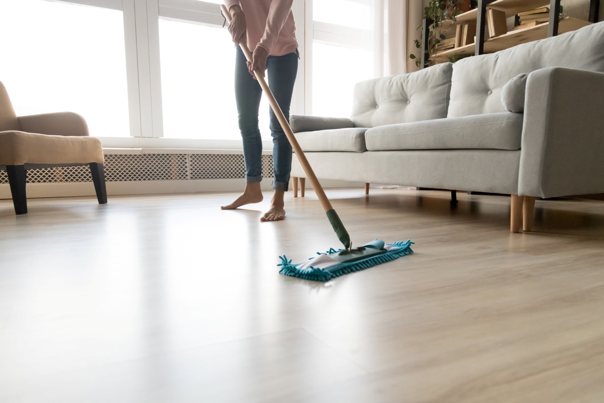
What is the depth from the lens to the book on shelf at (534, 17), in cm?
310.7
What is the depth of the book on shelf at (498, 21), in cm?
336.3
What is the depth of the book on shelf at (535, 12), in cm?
308.6
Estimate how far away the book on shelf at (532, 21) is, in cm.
305.9
